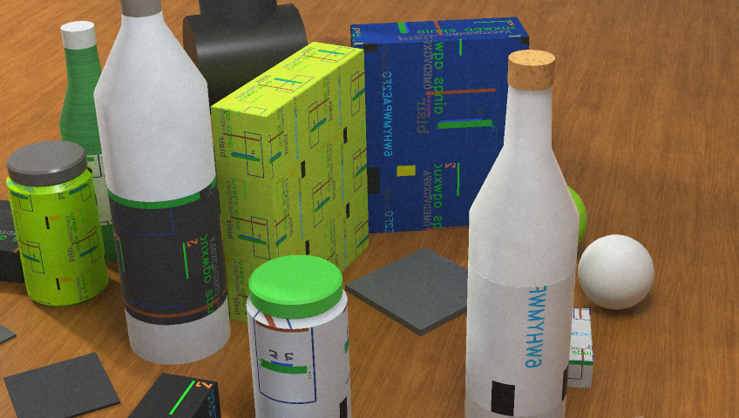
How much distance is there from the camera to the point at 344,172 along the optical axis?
1.037 m

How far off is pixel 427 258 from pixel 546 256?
337 millimetres

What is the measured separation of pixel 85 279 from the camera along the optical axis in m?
1.022

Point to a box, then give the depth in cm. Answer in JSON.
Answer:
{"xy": [293, 165], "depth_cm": 94.4}

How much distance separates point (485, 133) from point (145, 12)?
0.393 meters

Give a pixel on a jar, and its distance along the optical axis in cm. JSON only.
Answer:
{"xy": [57, 223], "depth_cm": 98.5}

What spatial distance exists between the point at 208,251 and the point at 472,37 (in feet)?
1.086

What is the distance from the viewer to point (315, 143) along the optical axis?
0.974 metres

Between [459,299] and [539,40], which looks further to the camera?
[539,40]

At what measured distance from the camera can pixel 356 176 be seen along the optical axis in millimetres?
1063

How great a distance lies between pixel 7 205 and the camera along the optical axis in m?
1.139

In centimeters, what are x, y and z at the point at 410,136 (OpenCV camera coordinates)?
(4.0, -7.1, 109.5)

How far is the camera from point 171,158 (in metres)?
0.863

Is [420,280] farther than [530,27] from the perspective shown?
No

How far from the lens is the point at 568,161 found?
128.4cm

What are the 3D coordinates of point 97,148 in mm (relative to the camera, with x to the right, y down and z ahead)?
(-255, -57, 1050)

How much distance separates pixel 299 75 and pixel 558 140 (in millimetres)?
466

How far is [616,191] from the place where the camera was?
1.215 meters
